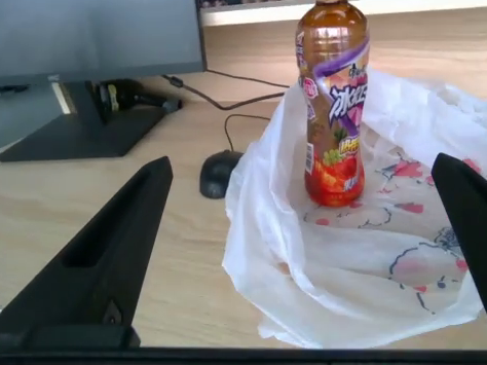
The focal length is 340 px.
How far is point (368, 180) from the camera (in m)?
0.401
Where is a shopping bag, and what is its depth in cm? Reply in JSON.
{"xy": [416, 251], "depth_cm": 28.8}
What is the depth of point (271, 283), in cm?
25.4
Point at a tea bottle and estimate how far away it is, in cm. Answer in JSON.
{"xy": [335, 117], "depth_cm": 30.9}
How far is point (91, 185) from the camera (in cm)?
46.9
